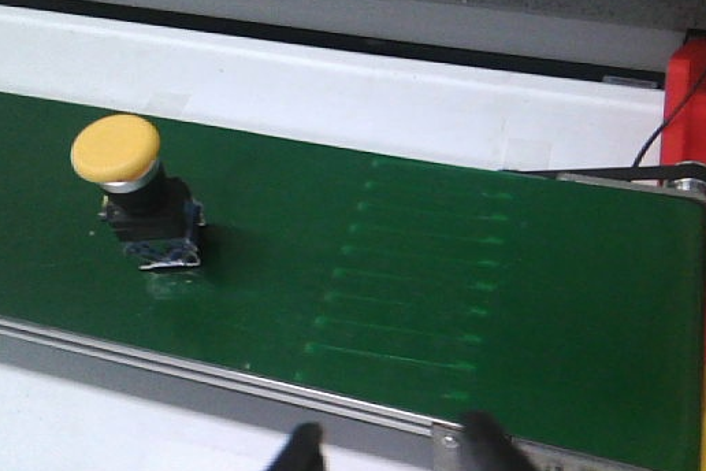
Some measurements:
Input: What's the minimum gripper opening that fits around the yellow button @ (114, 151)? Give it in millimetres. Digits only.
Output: 35
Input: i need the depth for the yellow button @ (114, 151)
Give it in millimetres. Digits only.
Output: 283
